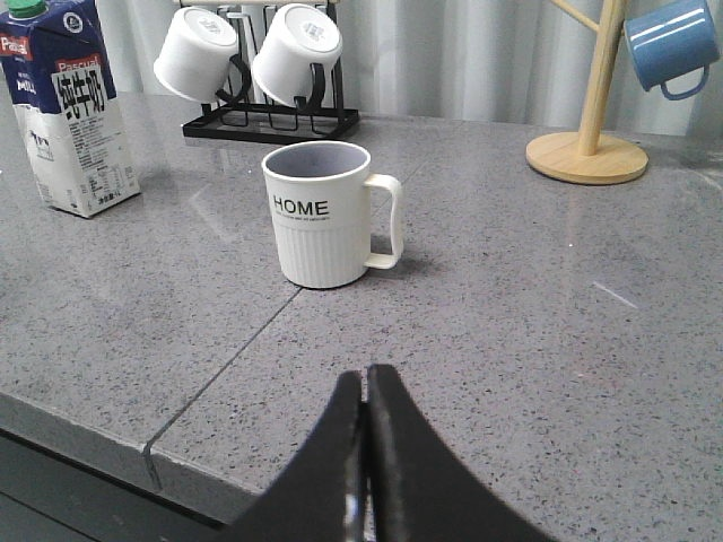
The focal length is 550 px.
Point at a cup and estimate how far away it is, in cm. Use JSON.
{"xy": [320, 181], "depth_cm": 39.2}
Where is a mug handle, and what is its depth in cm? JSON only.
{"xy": [377, 181], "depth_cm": 41.3}
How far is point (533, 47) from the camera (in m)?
0.760
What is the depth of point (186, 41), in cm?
67.7
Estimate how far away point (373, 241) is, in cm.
50.6
